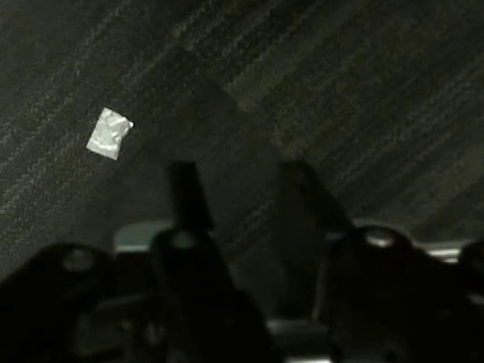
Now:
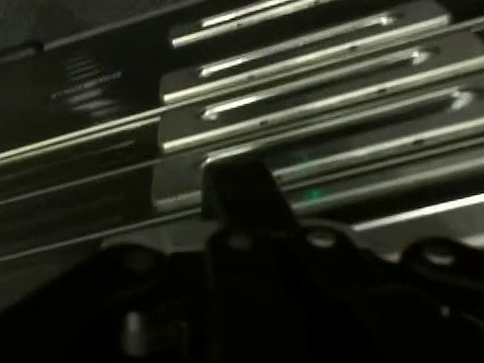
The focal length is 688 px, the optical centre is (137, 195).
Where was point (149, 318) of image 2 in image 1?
on the gripper
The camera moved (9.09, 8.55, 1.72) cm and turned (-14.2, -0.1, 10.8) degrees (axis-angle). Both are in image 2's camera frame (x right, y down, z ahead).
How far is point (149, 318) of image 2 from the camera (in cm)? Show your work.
Match in image 1: it moves with the camera, so can't triangulate
Depth by eye ≈ 11.7 cm
